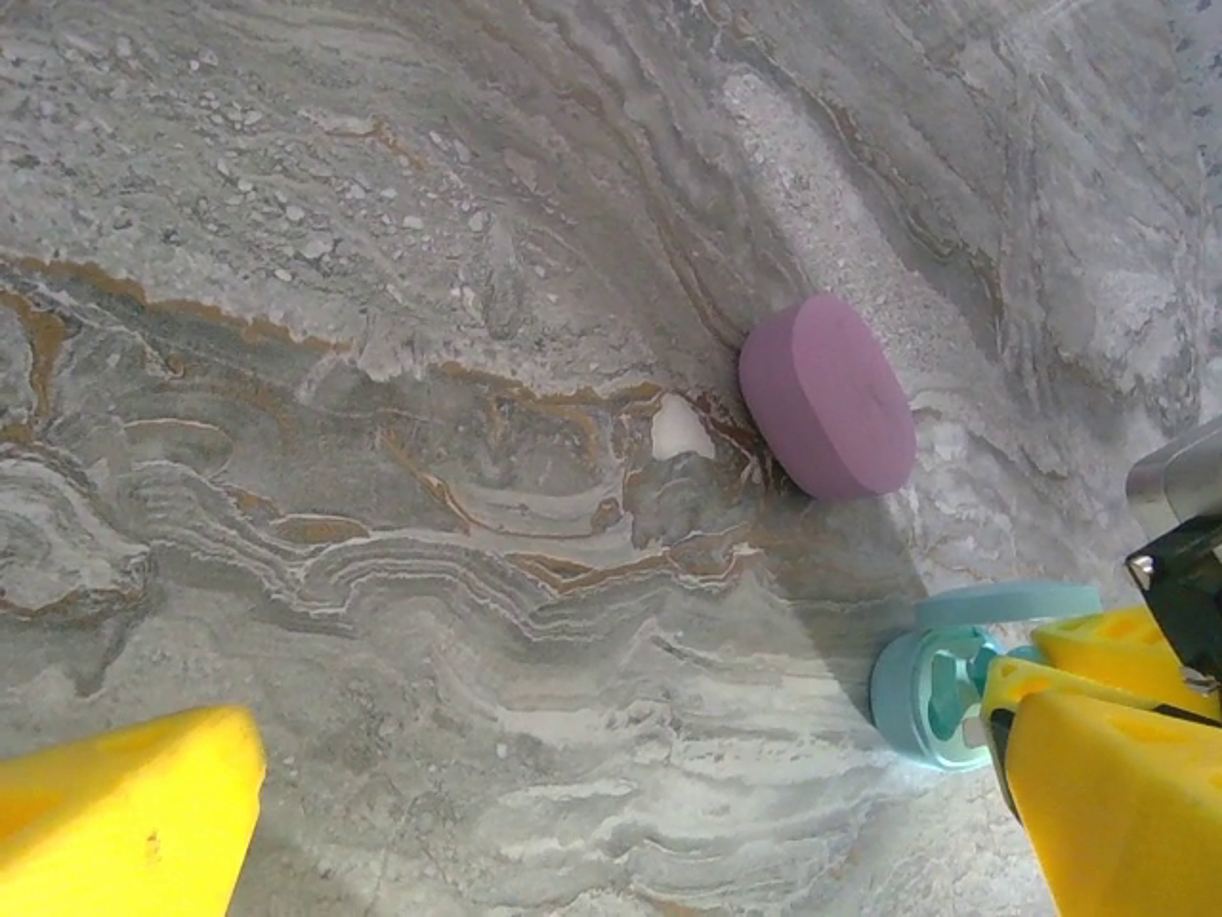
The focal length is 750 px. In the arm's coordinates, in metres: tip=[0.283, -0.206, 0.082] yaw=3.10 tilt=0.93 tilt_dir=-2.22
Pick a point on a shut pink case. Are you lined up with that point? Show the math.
Shut pink case: at (825, 396)
Going straight down, the gripper lands at: (421, 715)
Gap right in the picture ~ 0.093 m
Gap up in the picture ~ 0.077 m
Picture right, in the arm's axes = (cos(yaw), sin(yaw)) = (cos(3.10), sin(3.10)) = (-0.999, 0.042)
Picture up, in the arm's axes = (-sin(yaw), cos(yaw)) = (-0.042, -0.999)
Move = gap right * picture right + gap up * picture up = 0.093 * (-0.999, 0.042) + 0.077 * (-0.042, -0.999) = (-0.096, -0.073) m
Goal = tip + move = (0.283, -0.206) + (-0.096, -0.073) = (0.187, -0.279) m
Distance to move = sqrt((-0.096)**2 + (-0.073)**2) = 0.121 m
Lined up (within 0.02 m)? 0.121 >= 0.02, so no
